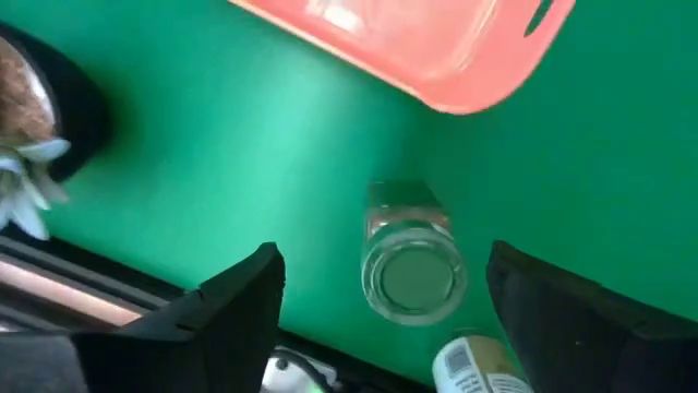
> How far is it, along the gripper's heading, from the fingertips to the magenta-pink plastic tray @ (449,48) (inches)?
5.2 inches
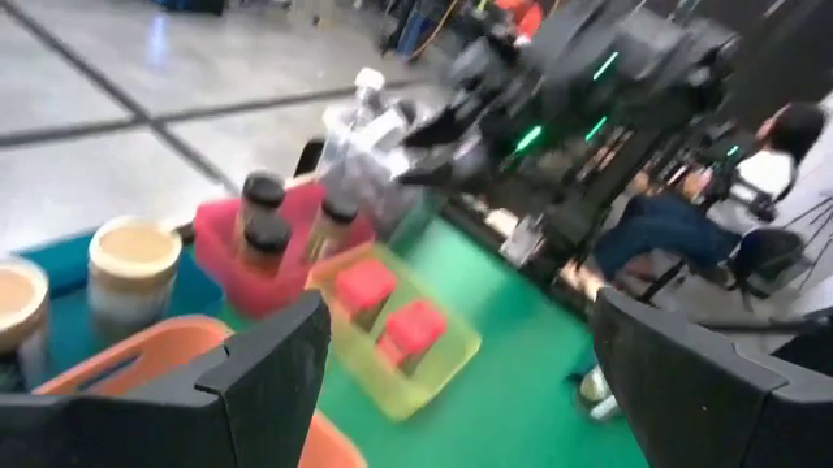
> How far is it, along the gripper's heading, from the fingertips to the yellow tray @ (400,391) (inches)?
10.0 inches
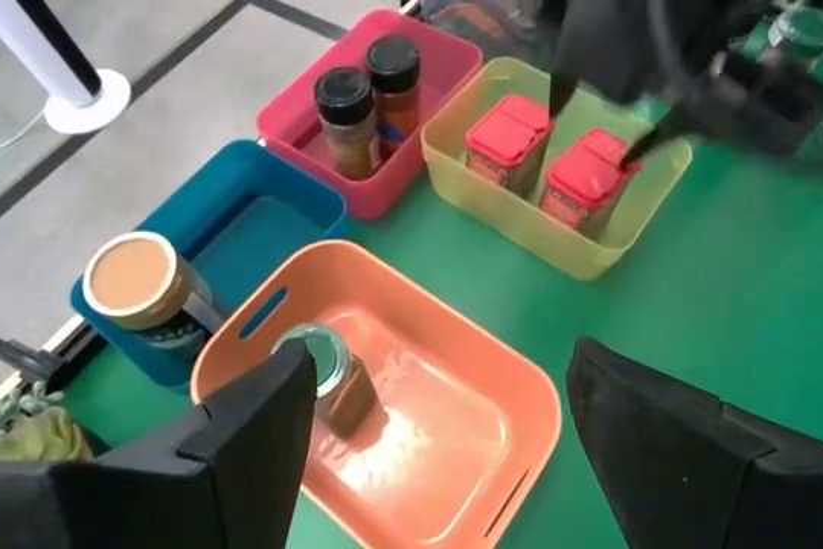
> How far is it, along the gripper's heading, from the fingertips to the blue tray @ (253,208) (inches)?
13.9 inches
